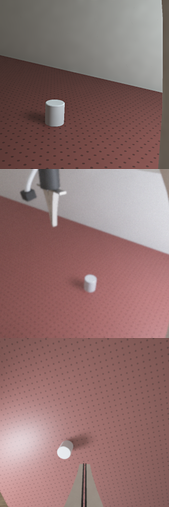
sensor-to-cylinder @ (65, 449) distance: 36.7cm.
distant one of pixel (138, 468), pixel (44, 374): Pixel (138, 468).
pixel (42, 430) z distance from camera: 41.5cm.
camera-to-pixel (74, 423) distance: 40.1cm.
